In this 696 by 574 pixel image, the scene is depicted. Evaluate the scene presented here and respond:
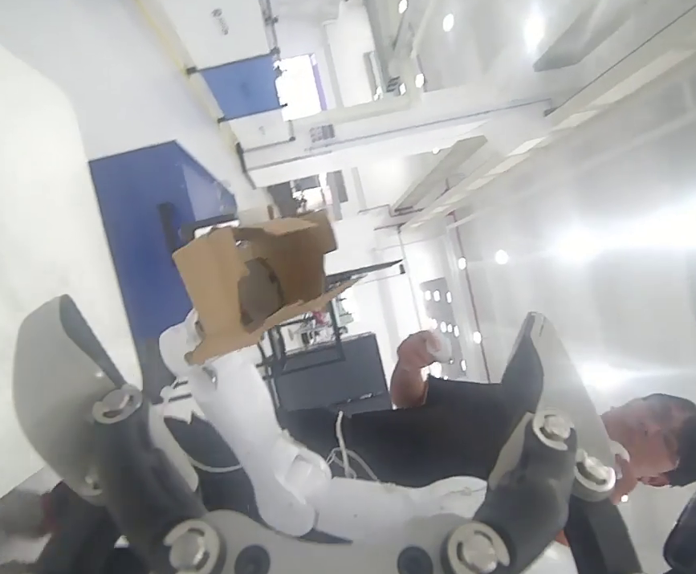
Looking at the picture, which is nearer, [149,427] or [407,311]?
[149,427]

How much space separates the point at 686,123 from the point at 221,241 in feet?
19.683

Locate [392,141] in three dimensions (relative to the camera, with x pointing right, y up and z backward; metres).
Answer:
(0.687, 2.256, -6.047)

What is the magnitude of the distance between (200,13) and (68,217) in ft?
13.539

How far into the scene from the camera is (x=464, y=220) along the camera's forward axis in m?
7.628

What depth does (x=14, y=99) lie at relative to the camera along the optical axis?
539 millimetres

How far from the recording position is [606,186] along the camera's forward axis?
5.109 metres

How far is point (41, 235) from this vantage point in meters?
0.541

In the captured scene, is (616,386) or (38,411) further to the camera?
(616,386)

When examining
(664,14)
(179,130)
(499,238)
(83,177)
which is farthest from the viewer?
(499,238)

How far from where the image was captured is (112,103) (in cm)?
241.9

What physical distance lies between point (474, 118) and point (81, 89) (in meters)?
5.304

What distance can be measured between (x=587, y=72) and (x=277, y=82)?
13.779ft

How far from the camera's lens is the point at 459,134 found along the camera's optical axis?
20.148 ft

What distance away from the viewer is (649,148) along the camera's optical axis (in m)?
4.670

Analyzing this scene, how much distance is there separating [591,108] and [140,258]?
633.3 cm

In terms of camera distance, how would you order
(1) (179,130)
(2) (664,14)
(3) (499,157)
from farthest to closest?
1. (3) (499,157)
2. (2) (664,14)
3. (1) (179,130)

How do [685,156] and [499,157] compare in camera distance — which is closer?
[685,156]

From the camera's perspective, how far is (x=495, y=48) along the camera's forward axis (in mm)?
5453

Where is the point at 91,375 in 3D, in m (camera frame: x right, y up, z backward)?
(-0.057, -0.020, -0.082)

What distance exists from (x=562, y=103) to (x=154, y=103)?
5.630 meters

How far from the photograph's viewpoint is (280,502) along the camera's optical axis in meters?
0.566

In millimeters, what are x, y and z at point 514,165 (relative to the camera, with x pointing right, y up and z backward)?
(2751, 2004, -6438)
